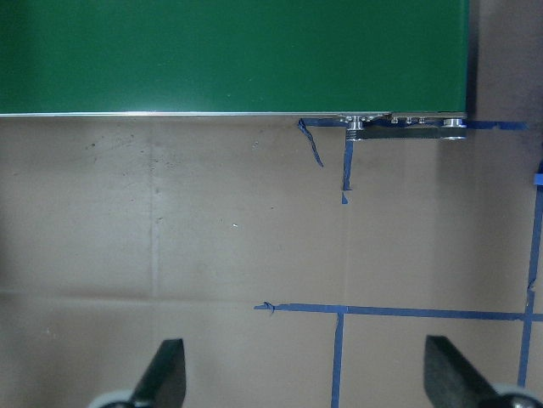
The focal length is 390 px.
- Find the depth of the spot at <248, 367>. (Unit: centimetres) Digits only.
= 53.1
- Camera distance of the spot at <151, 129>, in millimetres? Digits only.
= 506
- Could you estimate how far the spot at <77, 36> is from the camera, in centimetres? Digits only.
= 42.9
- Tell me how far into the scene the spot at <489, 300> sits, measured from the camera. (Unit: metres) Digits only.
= 0.503
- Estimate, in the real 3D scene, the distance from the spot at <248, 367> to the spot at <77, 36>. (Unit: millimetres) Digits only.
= 455
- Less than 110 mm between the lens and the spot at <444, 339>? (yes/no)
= No.
